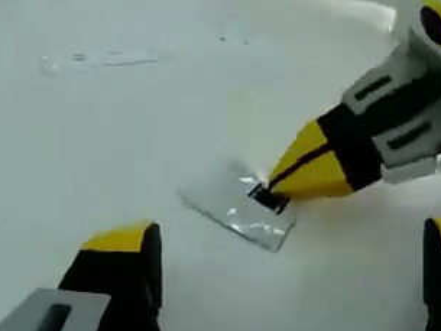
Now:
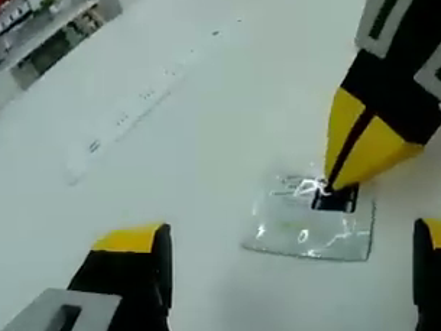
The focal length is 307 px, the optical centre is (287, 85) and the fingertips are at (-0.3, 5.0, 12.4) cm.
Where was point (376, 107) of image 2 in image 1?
[335, 145]
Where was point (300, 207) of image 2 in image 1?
[238, 189]
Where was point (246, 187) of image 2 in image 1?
[201, 161]
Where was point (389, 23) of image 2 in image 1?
[372, 95]
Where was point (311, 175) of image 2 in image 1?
[252, 176]
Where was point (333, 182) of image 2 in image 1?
[274, 185]
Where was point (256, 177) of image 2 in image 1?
[211, 158]
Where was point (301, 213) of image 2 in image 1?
[237, 194]
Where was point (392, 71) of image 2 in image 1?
[358, 127]
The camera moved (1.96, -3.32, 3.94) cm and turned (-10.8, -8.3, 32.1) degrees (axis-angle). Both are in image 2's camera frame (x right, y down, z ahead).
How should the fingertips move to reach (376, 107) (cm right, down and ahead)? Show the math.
Match in image 1: (335, 145)
Lens distortion: small
Corrected for the turn = (335, 145) rotated by (10.8, 8.3, -32.1) degrees = (389, 43)
Shift in y = 43 − 107 = -64 px
Pixels from centre = 43 − 85 = -42 px
Depth = (focal length × move down − pixels from centre × move ahead) / shift = (307 × (-3.32) − (-42) × 3.94) / (-64) = (-1019.24 − (-165.48)) / (-64) = -853.76 / (-64) = 13.3 cm
Right of the camera = (x − centre x) × depth / focal length = (376 − 287) × 13.3 / 307 = 3.9 cm
Down from the camera = (y − centre y) × depth / focal length = (107 − 85) × 13.3 / 307 = 1.0 cm
Offset = (right, down, depth) − fingertips = (3.9, 1.0, 13.3) − (-0.3, 5.0, 12.4) = (4.2, -4.0, 0.9) cm
Would closing now pinch that exact spot? no
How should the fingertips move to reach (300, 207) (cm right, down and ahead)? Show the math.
Match in image 1: (238, 189)
Lens distortion: small
Corrected for the turn = (238, 189) rotated by (10.8, 8.3, -32.1) degrees = (326, 128)
Shift in y = 128 − 207 = -79 px
Pixels from centre = 128 − 85 = 43 px
Depth = (focal length × move down − pixels from centre × move ahead) / shift = (307 × (-3.32) − 43 × 3.94) / (-79) = (-1019.24 − 169.42) / (-79) = -1188.66 / (-79) = 15.0 cm
Right of the camera ≈ 0.6 cm
Down from the camera ≈ 6.3 cm
Offset = (right, down, depth) − fingertips = (0.6, 6.3, 15.0) − (-0.3, 5.0, 12.4) = (0.9, 1.3, 2.6) cm
Would closing now pinch that exact spot? no
